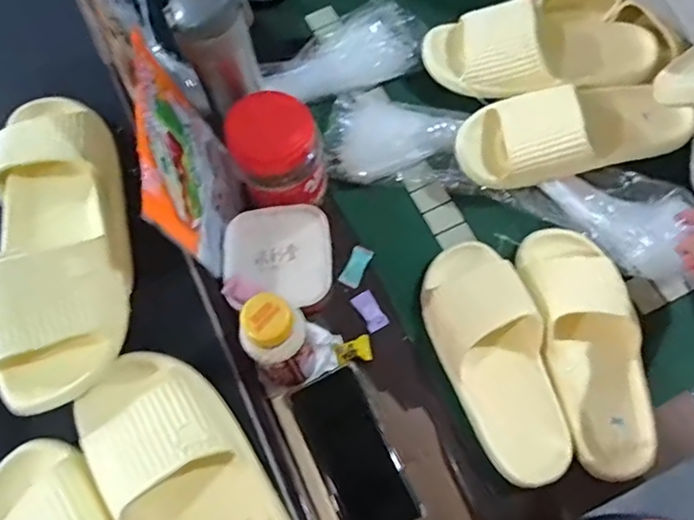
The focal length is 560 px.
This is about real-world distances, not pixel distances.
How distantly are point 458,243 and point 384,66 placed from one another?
248mm

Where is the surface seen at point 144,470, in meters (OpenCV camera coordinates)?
(-0.152, 0.158, 0.419)

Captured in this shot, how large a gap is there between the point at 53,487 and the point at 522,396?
41.5cm

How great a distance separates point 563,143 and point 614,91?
118 mm

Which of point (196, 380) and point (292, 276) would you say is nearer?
point (196, 380)

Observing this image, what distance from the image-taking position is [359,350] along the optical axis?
1.944 ft

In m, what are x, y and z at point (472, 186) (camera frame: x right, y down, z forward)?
(0.143, -0.084, 0.633)

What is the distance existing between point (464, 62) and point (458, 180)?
15.0 centimetres

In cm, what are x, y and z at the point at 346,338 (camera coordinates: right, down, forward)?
(0.0, 8.5, 60.1)

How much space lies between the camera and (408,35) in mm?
709

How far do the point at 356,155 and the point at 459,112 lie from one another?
13.7 centimetres

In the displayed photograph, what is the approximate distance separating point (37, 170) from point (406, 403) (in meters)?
0.422

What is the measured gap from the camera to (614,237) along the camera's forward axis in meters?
0.600

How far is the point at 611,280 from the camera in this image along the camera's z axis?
1.881 feet

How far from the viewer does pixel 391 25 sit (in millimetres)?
716

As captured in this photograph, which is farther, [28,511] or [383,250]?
[383,250]

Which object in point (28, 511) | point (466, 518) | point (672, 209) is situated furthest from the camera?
point (672, 209)

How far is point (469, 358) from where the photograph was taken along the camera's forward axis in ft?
1.834

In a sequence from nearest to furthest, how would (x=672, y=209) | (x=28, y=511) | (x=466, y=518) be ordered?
(x=28, y=511) → (x=466, y=518) → (x=672, y=209)

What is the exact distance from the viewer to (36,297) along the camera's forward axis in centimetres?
43.4

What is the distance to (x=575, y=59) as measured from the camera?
2.324ft

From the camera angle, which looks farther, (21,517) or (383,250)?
(383,250)

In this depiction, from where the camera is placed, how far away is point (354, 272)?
0.626m
